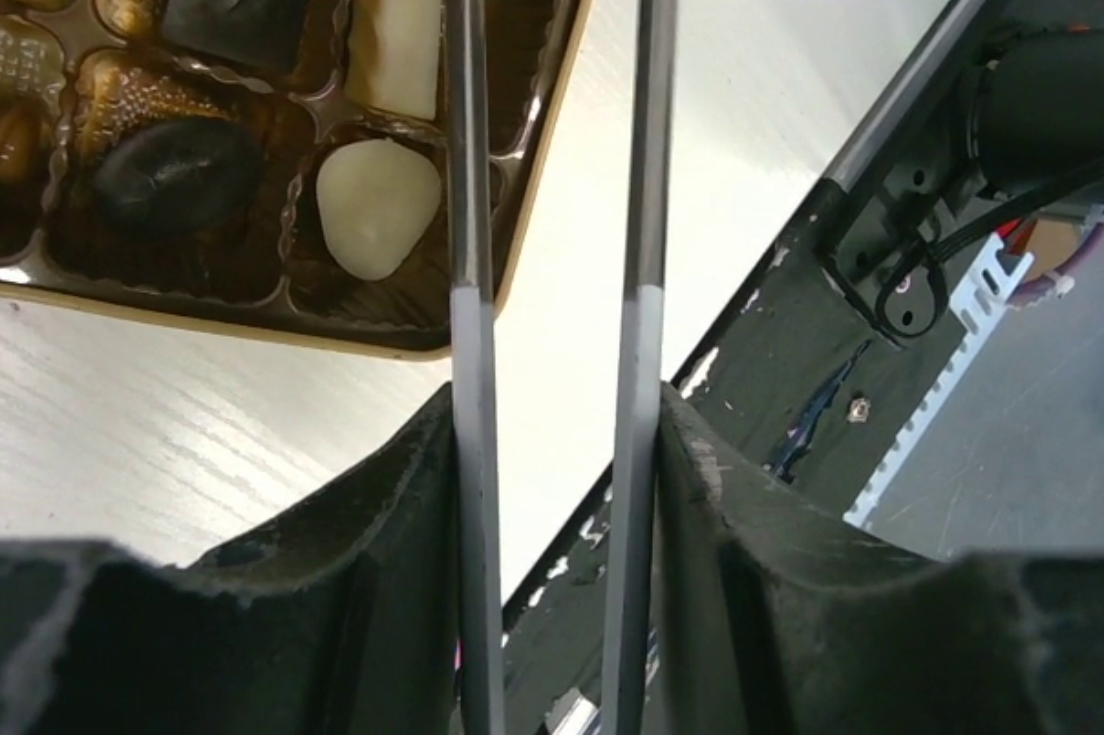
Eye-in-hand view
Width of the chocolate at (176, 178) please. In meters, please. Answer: 0.023 meters
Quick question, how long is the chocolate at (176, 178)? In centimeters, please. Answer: 3.3 centimeters
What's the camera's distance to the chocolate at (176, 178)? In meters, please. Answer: 0.161 meters
